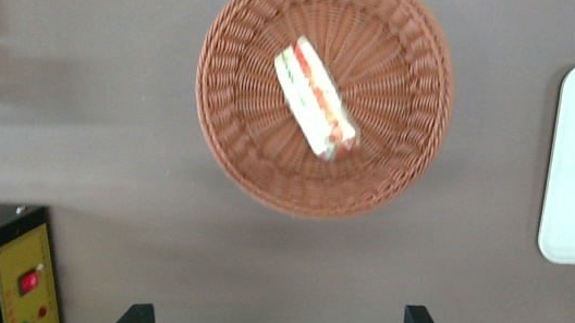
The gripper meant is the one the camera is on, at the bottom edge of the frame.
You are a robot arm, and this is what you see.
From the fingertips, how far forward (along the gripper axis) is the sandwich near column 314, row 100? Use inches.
About 11.7 in.

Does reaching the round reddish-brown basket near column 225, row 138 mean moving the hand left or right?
Left.

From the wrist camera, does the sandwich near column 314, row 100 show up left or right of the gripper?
Right.

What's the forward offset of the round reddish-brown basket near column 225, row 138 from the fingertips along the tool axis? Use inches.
About 14.3 in.

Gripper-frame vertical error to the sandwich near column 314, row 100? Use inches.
Up 3.3 in.

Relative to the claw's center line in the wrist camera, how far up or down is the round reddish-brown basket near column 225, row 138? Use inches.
Up 1.6 in.

